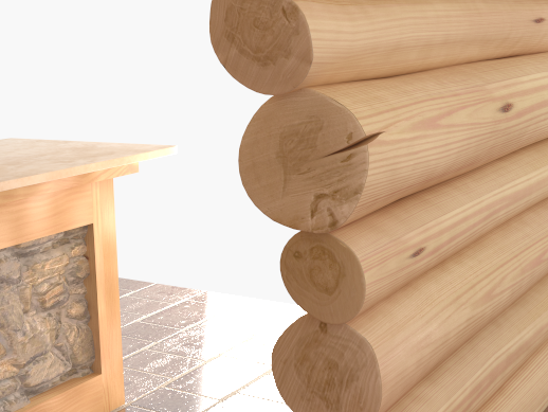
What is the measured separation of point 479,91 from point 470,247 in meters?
0.68

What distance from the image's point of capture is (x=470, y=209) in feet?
12.4

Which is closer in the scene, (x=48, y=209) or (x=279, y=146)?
(x=279, y=146)

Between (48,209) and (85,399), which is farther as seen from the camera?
(85,399)

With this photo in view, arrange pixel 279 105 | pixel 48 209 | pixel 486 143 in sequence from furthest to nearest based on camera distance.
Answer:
pixel 48 209 > pixel 486 143 > pixel 279 105

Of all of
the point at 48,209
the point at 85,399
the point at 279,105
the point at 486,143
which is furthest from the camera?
the point at 85,399

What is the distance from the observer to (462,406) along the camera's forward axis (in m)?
3.82

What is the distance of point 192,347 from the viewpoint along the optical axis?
5465 mm

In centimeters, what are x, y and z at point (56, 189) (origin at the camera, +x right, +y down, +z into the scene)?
(-95, -7, 405)

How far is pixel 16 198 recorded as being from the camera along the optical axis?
12.6ft

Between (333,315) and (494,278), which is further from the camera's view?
(494,278)

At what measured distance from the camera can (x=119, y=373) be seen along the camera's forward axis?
15.1 feet

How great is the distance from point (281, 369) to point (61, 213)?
1.44 meters

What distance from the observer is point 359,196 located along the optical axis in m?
2.87

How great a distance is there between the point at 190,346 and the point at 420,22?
273 centimetres

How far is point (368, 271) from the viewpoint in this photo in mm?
2989

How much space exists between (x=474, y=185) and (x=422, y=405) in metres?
0.94

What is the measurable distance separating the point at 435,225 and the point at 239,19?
1152 millimetres

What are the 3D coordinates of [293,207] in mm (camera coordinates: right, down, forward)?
(61, 3, 3003)

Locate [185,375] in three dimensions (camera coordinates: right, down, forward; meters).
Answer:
(-0.47, 0.91, 5.03)

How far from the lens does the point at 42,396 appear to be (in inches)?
166

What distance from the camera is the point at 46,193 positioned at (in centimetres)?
399

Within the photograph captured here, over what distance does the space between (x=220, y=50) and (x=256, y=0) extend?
0.23 m
